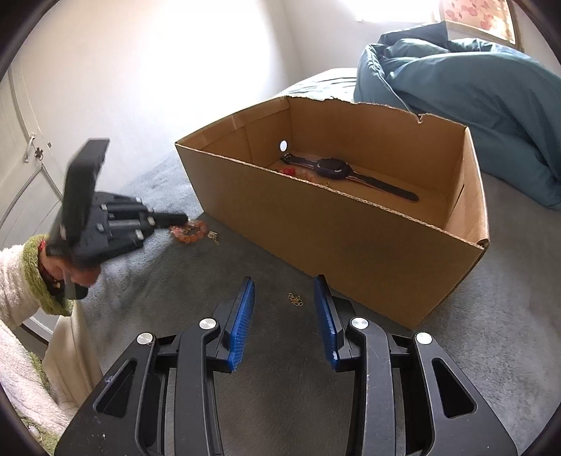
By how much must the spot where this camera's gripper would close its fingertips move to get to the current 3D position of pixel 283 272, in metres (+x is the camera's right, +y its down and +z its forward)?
(-0.004, 0.004, 0.084)

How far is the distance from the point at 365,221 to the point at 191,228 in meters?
0.241

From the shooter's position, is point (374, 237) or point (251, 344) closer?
point (374, 237)

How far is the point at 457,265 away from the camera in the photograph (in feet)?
0.267

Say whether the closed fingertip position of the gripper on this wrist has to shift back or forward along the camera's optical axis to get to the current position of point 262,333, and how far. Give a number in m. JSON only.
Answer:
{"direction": "forward", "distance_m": 0.041}

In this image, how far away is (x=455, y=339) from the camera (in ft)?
0.418

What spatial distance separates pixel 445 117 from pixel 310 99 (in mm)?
267

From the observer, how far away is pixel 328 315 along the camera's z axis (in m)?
0.086

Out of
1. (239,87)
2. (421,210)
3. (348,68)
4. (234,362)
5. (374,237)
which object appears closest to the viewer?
(234,362)

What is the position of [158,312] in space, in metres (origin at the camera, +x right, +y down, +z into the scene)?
(-0.138, 0.086, 0.191)

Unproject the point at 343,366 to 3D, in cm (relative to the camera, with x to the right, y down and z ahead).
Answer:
(2.1, 4.9, 6.6)

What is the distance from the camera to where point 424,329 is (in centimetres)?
14.4

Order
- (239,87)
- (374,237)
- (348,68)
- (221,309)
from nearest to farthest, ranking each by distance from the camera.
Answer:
(221,309), (374,237), (348,68), (239,87)

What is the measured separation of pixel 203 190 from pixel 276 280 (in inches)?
5.31

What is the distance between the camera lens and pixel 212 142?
261mm

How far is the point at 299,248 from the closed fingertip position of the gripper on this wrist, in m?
0.053

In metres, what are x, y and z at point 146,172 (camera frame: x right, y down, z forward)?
(-0.376, -0.160, 0.474)

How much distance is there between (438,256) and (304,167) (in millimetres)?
284

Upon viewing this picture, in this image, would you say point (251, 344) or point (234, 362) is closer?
point (234, 362)

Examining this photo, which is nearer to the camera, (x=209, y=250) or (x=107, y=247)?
(x=107, y=247)

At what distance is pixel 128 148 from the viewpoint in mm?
938

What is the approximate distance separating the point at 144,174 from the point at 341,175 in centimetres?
48.7

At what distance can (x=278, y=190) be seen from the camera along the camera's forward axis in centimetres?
13.8

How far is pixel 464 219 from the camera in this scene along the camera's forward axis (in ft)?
0.368

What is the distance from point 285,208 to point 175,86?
1.403 meters

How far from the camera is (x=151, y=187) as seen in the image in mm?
395

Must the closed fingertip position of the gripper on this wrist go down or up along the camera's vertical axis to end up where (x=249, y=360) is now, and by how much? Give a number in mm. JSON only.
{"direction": "down", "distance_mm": 69}
